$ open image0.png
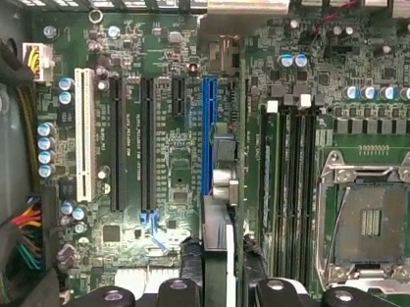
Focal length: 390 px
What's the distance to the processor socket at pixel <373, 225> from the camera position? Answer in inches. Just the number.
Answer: 10.9
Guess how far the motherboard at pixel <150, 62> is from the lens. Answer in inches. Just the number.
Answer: 10.0
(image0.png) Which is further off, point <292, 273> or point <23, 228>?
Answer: point <292, 273>
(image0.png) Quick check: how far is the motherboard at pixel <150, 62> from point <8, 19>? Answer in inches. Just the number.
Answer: 3.5
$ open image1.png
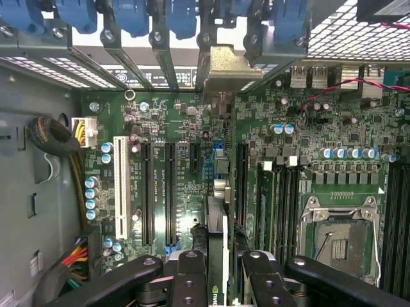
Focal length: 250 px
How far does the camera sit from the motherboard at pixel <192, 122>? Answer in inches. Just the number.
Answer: 8.6
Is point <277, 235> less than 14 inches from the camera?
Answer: Yes
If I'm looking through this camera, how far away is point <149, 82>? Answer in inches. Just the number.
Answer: 7.3
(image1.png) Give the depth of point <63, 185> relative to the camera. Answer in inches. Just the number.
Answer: 7.7
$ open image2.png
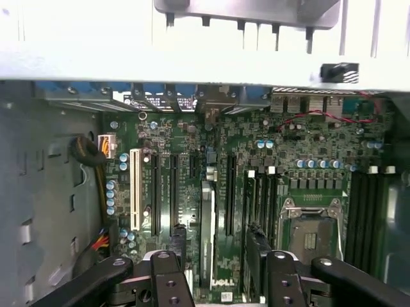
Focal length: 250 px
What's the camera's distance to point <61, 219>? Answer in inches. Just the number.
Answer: 7.7
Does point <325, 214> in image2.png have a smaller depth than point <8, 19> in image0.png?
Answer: No
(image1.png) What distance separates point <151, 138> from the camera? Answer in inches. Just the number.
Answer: 8.5
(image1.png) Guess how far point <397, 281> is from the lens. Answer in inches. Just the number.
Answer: 9.4
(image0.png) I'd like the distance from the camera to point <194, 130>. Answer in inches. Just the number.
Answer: 10.3
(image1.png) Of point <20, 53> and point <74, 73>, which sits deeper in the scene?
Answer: point <74, 73>
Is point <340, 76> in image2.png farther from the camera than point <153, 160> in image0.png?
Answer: No
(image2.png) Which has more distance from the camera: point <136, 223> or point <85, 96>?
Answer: point <136, 223>
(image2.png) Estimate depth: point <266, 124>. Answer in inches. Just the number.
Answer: 10.4
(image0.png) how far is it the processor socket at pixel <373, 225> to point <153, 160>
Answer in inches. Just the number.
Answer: 6.4
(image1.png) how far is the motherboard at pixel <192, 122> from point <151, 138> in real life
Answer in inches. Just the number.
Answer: 1.5
